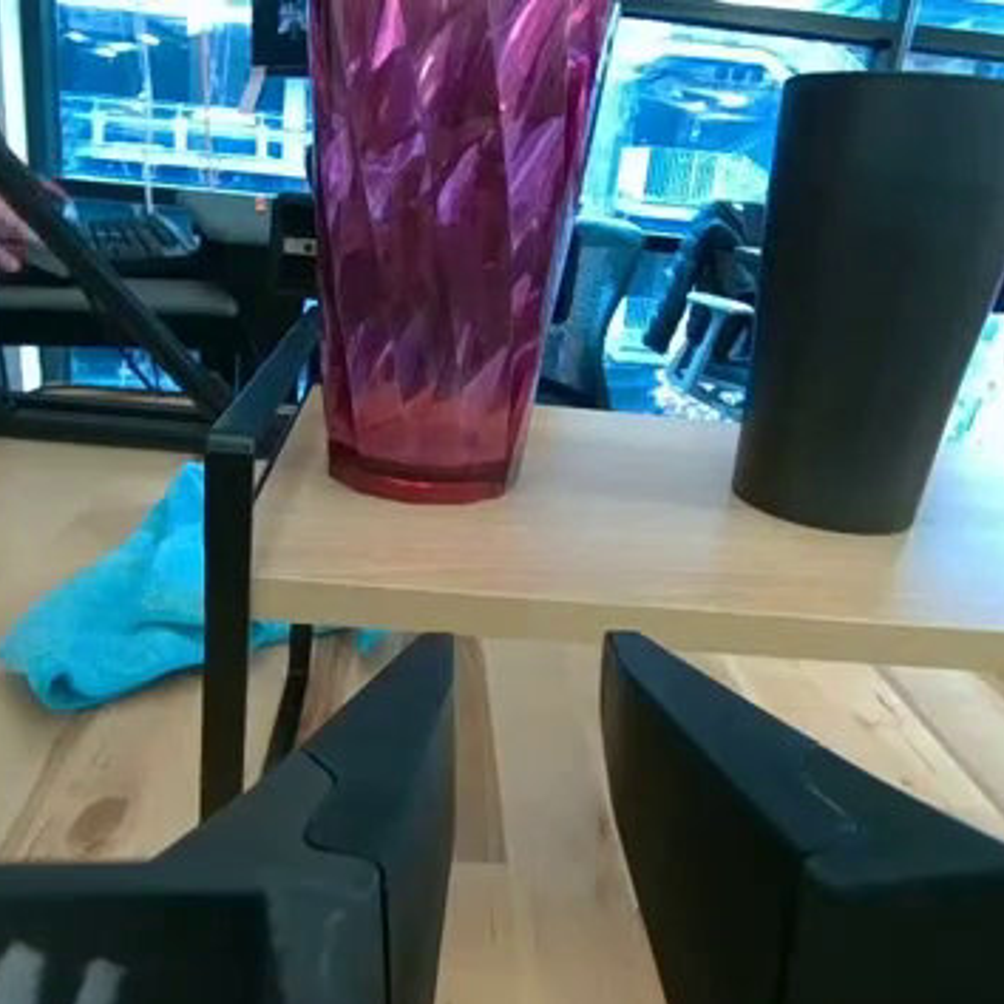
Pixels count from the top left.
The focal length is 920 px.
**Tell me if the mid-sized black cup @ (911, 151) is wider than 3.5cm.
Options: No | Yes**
Yes

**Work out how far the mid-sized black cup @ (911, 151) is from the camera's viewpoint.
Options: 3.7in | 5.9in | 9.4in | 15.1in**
9.4in

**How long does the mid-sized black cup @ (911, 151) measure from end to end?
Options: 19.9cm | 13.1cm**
13.1cm

